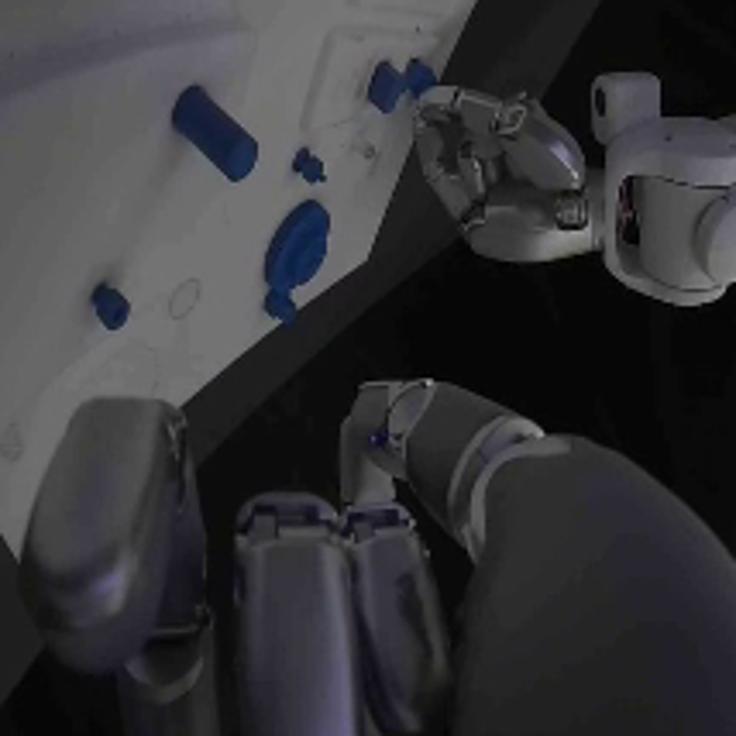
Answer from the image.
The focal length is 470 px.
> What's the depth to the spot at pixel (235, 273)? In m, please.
Close to 0.310 m.
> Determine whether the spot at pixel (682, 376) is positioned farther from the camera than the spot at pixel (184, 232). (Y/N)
Y
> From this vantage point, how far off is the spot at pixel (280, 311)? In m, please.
Roughly 0.359 m.
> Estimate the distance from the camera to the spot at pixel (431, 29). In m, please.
About 0.304 m from the camera.
